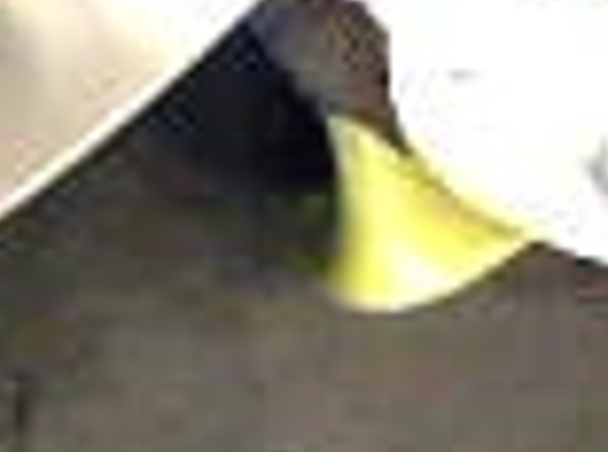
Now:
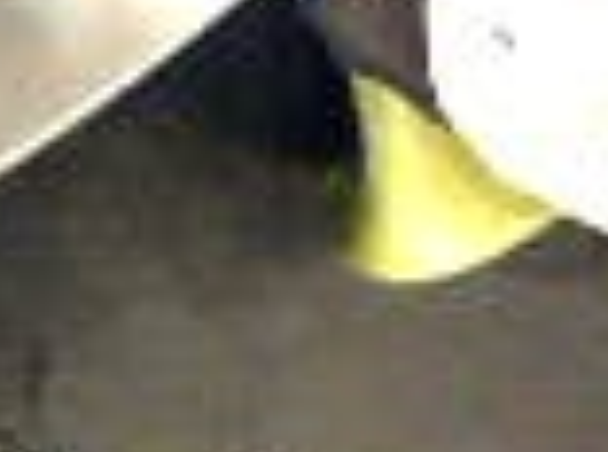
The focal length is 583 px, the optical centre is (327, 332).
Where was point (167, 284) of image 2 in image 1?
[153, 312]
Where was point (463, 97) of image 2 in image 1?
[429, 131]
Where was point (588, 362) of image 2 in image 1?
[575, 377]
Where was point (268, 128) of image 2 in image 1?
[247, 158]
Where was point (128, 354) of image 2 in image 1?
[116, 382]
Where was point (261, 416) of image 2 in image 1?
[249, 441]
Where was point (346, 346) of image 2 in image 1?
[332, 370]
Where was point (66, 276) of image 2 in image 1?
[53, 307]
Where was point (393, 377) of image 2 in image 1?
[380, 398]
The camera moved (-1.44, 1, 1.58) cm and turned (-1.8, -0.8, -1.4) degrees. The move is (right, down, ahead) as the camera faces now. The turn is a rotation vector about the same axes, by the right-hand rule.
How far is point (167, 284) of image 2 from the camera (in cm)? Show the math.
Same point in image 1: (153, 312)
Lens distortion: small
Corrected for the turn = (153, 312) rotated by (1.8, 0.8, 1.4) degrees = (162, 290)
Disparity in y = 290 - 284 = 6 px, too small to triangulate
Depth by eye ≈ 107.1 cm
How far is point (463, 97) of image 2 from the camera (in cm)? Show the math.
Same point in image 1: (429, 131)
Lens distortion: too large to triangulate
Depth by eye ≈ 45.1 cm
